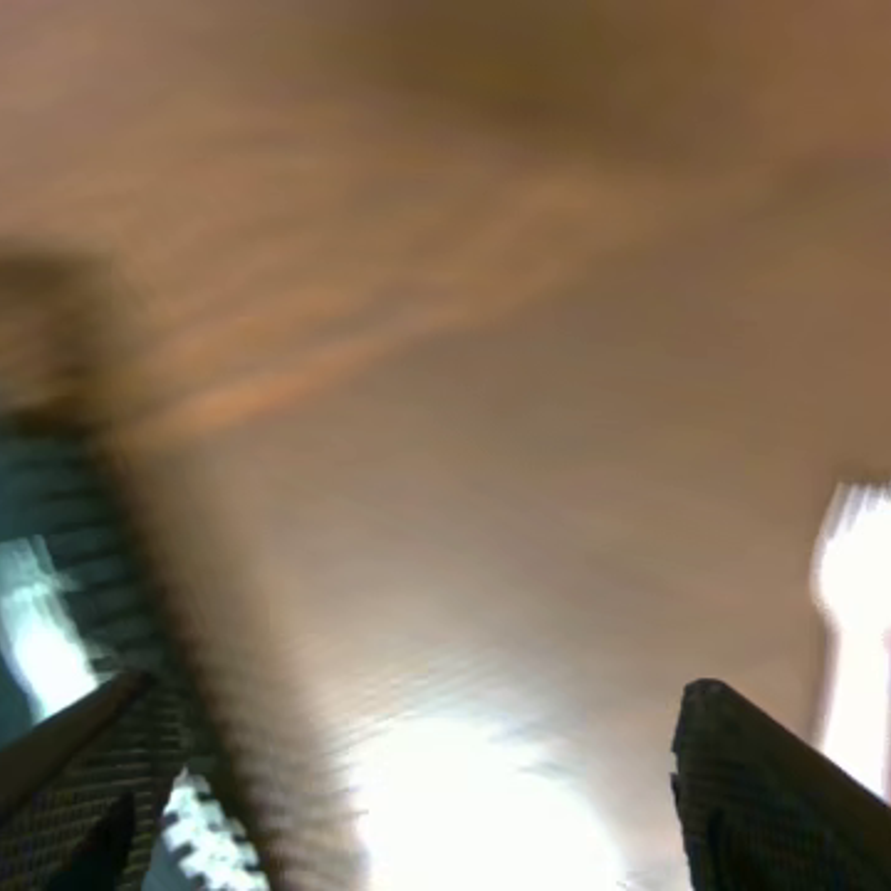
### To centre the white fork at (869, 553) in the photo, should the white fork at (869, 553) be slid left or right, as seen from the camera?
left

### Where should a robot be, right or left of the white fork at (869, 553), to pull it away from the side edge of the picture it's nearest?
left

